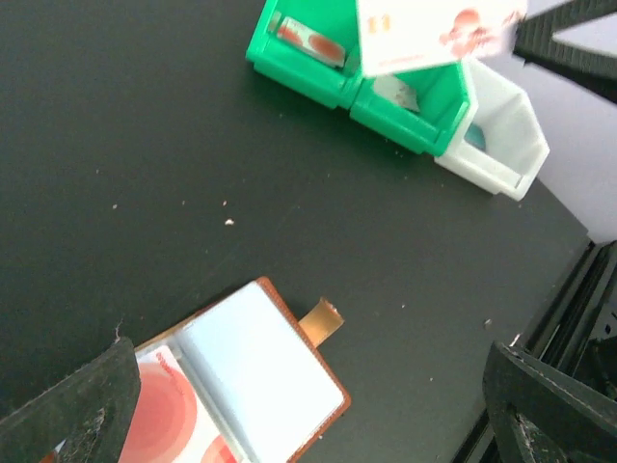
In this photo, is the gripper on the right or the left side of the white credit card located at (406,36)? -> Left
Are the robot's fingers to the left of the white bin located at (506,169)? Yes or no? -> Yes
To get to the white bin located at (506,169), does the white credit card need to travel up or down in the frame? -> Down
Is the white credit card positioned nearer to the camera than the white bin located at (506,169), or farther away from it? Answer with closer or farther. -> Closer
